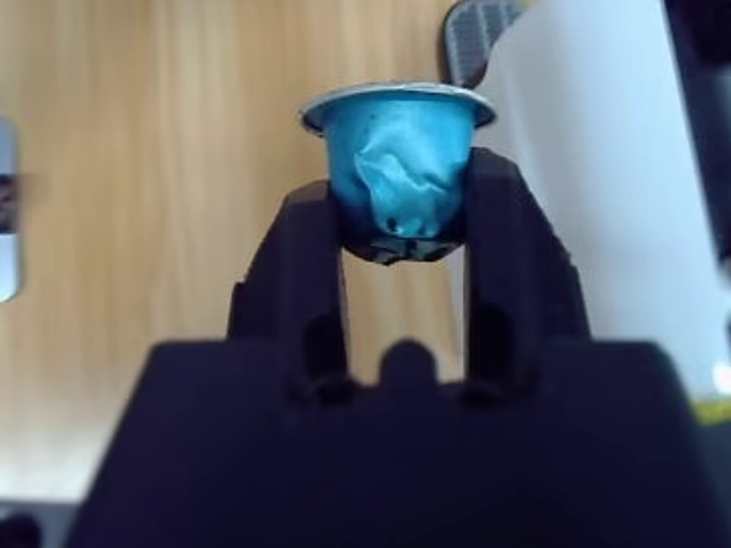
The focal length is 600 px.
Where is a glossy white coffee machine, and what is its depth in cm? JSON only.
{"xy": [659, 144], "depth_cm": 25.1}
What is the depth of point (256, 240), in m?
0.399
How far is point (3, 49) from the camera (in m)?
0.374
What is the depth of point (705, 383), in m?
0.238
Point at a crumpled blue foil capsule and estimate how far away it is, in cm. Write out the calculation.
Pixel: (397, 168)
Edges: (396, 86), (404, 259)
Apparent size = sqrt((404 - 396)**2 + (259 - 86)**2) = 173 px
Actual size ~ 3.1 cm
Depth = focal length * actual size / apparent size = 600 * 3.1 / 173 = 10.8 cm
